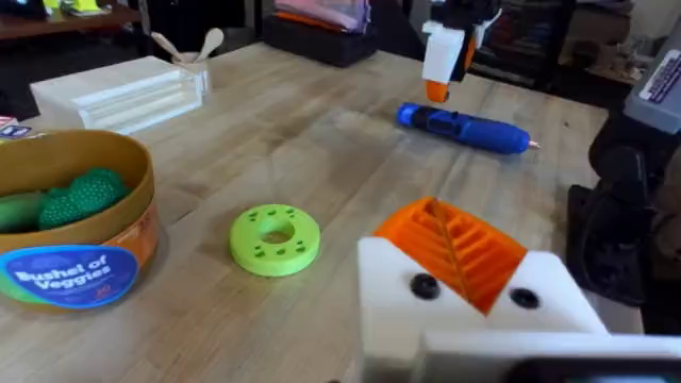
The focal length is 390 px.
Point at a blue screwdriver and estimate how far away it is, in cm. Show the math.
Position in the image: (464, 123)
Endpoints: (397, 113), (532, 145)
Apparent size = sqrt((532 - 397)^2 + (145 - 113)^2) = 139 px
Physical size: about 21.2 cm
Distance from the camera = focal length * physical size / apparent size = 390 * 21.2 / 139 = 59.5 cm
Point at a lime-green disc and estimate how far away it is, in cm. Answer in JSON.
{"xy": [276, 238], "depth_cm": 39.4}
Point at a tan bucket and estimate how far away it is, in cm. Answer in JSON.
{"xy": [75, 270], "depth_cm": 27.3}
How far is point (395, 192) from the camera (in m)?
0.494
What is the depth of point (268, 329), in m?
0.318
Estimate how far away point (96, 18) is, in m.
1.341
